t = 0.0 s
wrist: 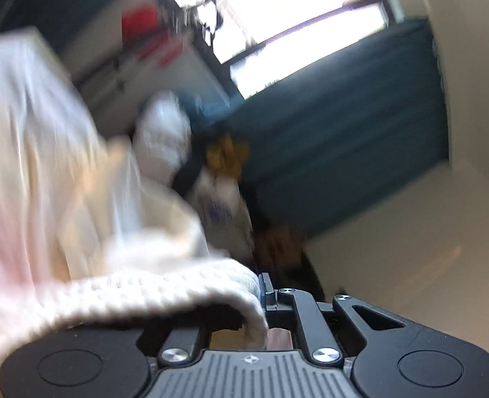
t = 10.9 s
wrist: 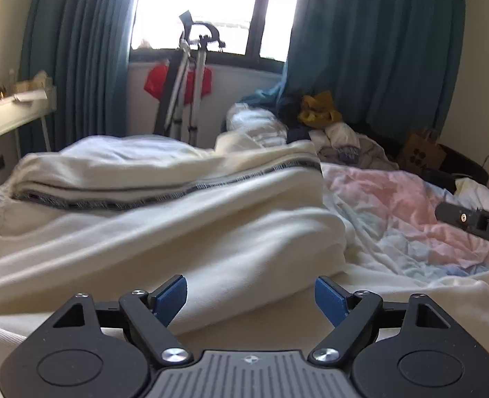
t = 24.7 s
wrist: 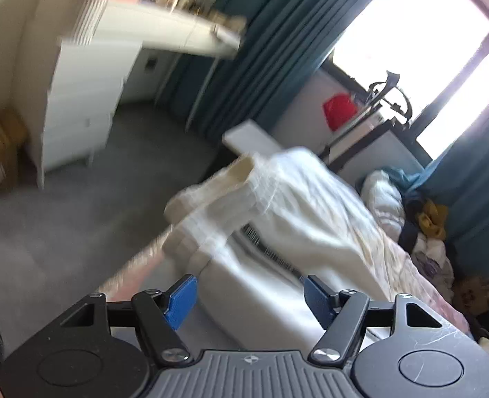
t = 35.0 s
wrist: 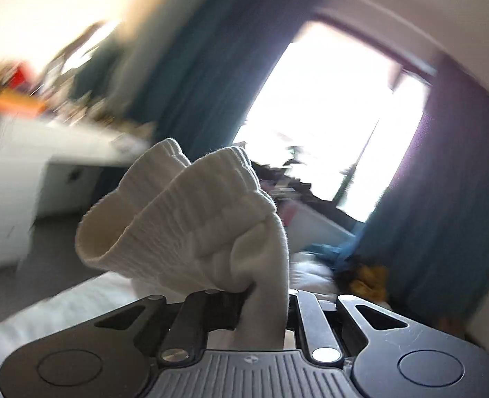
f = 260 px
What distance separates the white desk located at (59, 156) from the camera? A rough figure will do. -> Maybe 1.0 m.
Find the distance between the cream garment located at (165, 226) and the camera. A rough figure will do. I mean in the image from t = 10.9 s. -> 0.2 m or so.
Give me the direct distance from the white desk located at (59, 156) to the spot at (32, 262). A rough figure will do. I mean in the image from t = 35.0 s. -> approx 0.7 m
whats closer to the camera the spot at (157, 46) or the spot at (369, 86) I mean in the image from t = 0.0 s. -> Closer: the spot at (157, 46)
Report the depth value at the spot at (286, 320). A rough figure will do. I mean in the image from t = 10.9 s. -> About 0.2 m.
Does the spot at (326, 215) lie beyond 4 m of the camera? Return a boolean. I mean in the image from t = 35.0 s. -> False
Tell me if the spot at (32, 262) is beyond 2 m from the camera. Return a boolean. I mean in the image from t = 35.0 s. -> False
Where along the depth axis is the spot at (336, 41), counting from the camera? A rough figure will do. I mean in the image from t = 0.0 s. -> Approximately 1.4 m.
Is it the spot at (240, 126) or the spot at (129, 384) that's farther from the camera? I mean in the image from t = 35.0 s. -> The farther one is the spot at (240, 126).
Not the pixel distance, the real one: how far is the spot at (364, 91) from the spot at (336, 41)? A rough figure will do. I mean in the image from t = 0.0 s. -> I get 0.4 m.
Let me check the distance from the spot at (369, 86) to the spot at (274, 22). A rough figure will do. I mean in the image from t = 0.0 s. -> roughly 0.8 m
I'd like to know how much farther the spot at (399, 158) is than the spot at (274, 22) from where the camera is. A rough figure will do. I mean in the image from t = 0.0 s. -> 0.5 m farther.
